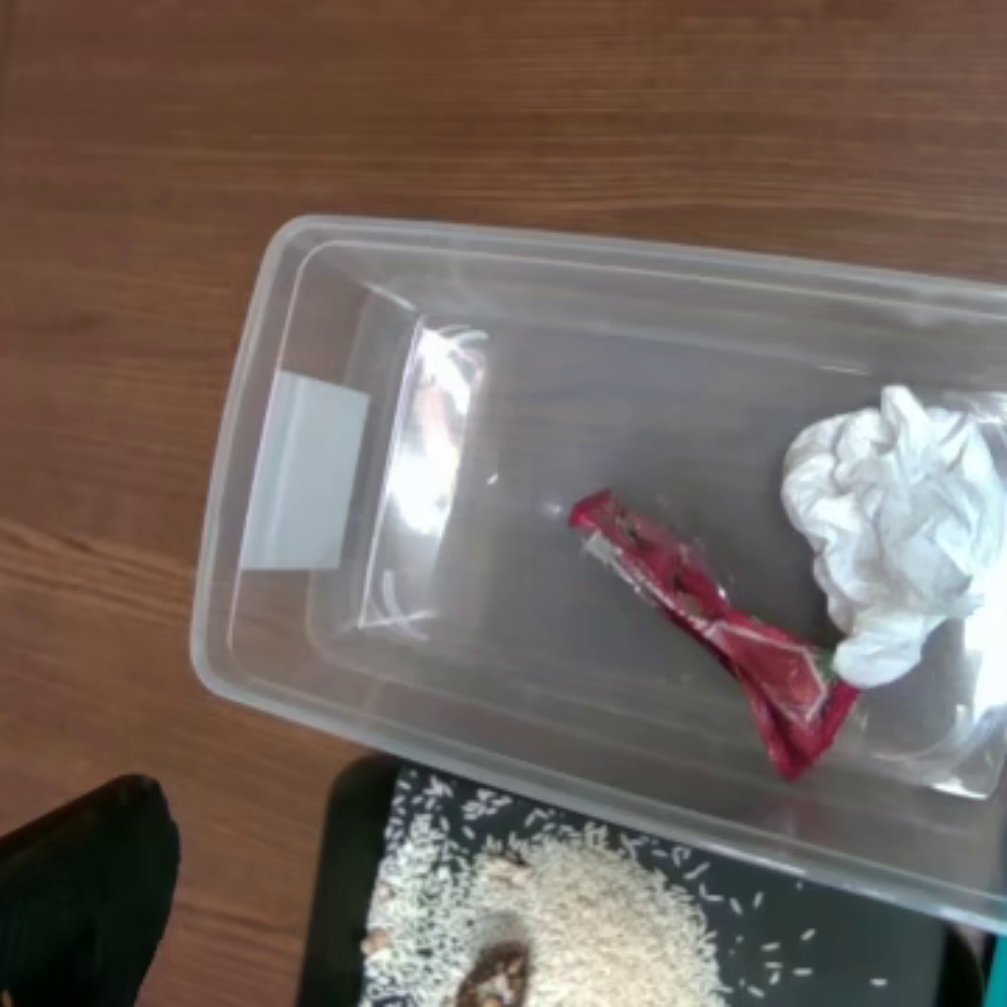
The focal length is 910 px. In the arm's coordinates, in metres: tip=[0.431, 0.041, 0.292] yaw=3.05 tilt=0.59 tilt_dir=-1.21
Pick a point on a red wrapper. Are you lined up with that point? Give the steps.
Red wrapper: at (798, 697)
Going straight down, the gripper lands at: (800, 642)
Offset right in the image ≈ -0.001 m
Offset up in the image ≈ -0.021 m
Image right, in the arm's axes = (cos(yaw), sin(yaw)) = (cos(3.05), sin(3.05)) = (-0.996, 0.091)
Image up, in the arm's axes = (-sin(yaw), cos(yaw)) = (-0.091, -0.996)
Move = offset right · image right + offset up · image up = -0.001 · (-0.996, 0.091) + (-0.021) · (-0.091, -0.996) = (0.003, 0.021) m
New position = tip + move = (0.431, 0.041) + (0.003, 0.021) = (0.434, 0.062) m
Distance to move = √(0.003² + 0.021²) = 0.021 m
Lined up (within 0.02 m)? 0.021 ≥ 0.02, so no
